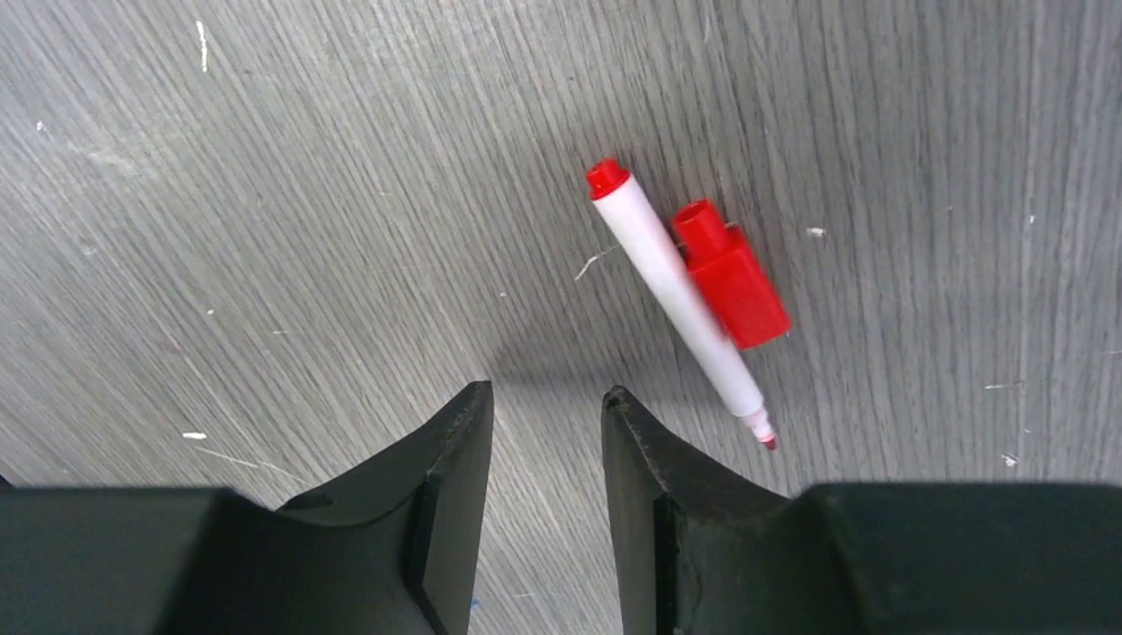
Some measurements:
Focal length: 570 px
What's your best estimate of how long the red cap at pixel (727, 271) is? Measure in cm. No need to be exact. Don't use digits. three centimetres
